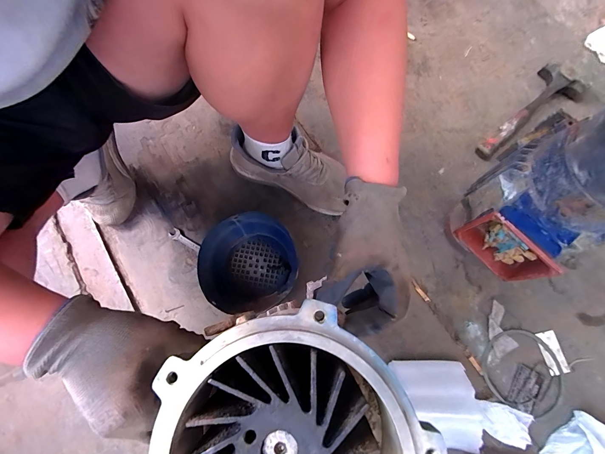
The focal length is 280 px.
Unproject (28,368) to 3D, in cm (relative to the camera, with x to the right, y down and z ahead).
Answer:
(-21.9, 11.3, 22.7)

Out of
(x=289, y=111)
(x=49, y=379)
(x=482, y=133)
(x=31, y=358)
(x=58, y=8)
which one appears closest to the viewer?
(x=58, y=8)

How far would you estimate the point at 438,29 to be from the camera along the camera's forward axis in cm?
79.3

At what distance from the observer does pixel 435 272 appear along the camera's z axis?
623mm

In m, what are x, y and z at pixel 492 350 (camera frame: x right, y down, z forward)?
(0.386, 0.252, 0.578)

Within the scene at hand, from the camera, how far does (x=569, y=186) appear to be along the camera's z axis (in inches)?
13.29

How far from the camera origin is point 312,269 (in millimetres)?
617

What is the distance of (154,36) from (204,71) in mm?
45

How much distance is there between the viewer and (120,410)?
222 mm

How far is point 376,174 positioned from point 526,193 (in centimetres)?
24.3

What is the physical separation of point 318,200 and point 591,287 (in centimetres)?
60.8

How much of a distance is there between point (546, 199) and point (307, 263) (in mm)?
414

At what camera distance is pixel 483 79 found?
0.75m

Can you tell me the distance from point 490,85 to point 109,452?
3.878 feet

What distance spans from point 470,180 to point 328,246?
1.246ft

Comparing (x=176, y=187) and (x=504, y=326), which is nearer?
(x=504, y=326)

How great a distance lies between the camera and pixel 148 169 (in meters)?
0.70

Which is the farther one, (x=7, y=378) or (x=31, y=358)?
(x=7, y=378)

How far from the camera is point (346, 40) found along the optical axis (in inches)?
11.85

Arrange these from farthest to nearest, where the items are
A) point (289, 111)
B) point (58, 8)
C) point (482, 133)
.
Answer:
point (482, 133)
point (289, 111)
point (58, 8)

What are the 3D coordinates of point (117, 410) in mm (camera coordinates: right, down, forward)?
(-144, 143, 222)

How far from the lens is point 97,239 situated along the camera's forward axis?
0.65 meters

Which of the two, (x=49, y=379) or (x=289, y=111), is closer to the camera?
(x=289, y=111)
